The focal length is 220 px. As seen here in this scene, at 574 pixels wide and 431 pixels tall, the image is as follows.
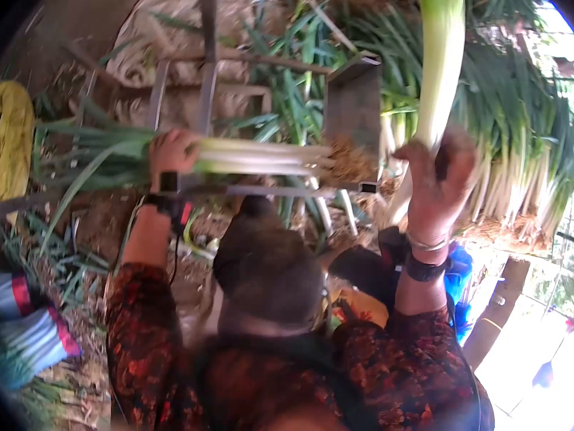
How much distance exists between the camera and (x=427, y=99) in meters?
0.130

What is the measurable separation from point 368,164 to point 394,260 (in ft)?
0.664

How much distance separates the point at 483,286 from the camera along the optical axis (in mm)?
1109

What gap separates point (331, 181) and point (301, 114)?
272mm

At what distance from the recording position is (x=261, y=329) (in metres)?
0.201

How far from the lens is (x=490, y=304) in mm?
1293

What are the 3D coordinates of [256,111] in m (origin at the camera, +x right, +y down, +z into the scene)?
(-0.097, -0.320, 0.622)

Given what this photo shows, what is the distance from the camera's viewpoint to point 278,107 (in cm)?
61.2

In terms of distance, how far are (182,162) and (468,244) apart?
1.411 metres

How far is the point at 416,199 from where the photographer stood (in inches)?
7.46

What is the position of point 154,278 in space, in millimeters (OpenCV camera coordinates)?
(-199, 93, 278)

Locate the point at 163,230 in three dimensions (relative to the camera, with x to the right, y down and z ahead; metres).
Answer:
(-0.200, 0.023, 0.317)

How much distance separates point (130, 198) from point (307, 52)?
0.721 meters

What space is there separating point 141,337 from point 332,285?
2.306 ft

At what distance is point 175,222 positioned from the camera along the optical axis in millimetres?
367

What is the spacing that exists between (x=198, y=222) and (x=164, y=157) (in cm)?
32.4

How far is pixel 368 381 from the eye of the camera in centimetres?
16.8

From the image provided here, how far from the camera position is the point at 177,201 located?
0.347 m
